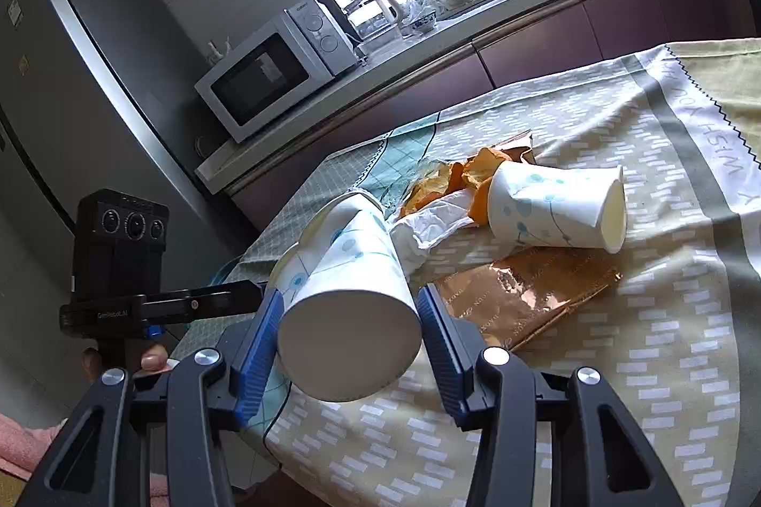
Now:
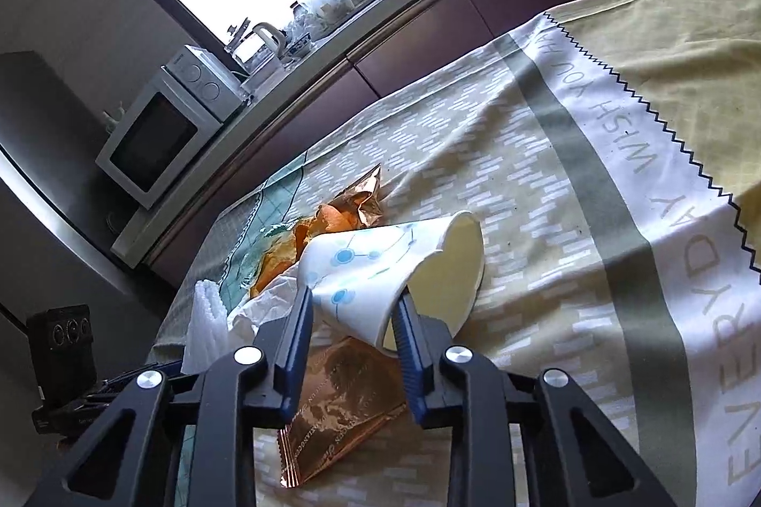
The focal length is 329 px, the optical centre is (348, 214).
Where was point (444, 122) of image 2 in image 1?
[582, 111]
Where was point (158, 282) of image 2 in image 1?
[235, 214]
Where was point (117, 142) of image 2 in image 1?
[221, 72]
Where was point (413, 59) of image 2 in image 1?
[530, 59]
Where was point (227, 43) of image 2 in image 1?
[344, 5]
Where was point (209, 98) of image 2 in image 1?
[326, 50]
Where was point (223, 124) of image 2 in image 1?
[335, 78]
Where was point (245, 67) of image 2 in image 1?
[358, 31]
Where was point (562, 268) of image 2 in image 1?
[684, 221]
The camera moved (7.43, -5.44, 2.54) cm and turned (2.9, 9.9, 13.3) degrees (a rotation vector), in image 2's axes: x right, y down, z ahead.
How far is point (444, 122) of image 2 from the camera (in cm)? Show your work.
In image 1: (582, 111)
Lens distortion: too large to triangulate
Depth ≈ 27.0 cm
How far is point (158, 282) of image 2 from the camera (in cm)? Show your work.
In image 1: (235, 214)
Lens distortion: too large to triangulate
Depth ≈ 79.7 cm
